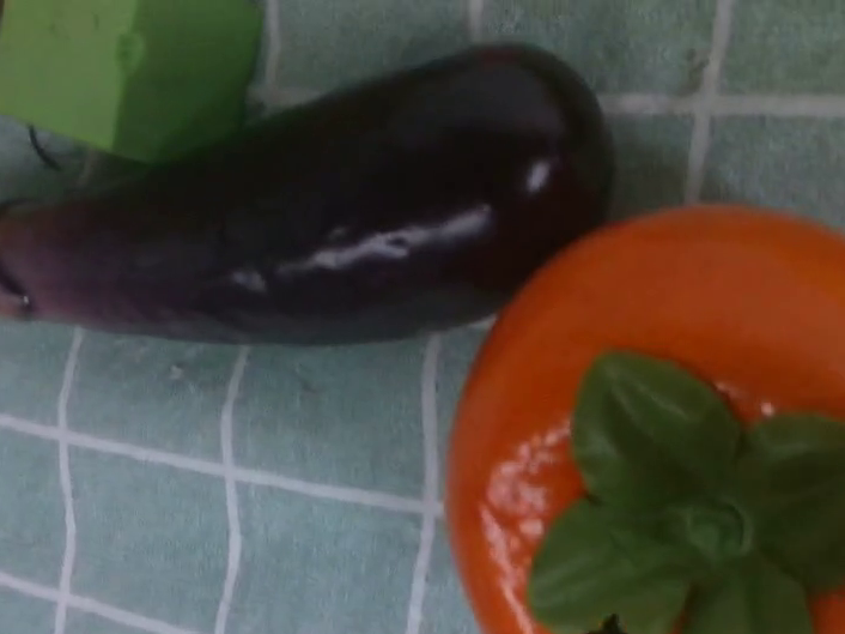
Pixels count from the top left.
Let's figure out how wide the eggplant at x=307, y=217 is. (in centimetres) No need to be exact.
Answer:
4 centimetres
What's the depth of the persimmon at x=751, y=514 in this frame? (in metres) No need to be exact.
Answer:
0.14 metres
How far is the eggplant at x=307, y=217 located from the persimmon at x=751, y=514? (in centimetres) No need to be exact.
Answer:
9 centimetres
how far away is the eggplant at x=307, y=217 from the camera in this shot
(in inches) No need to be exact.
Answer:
7 inches
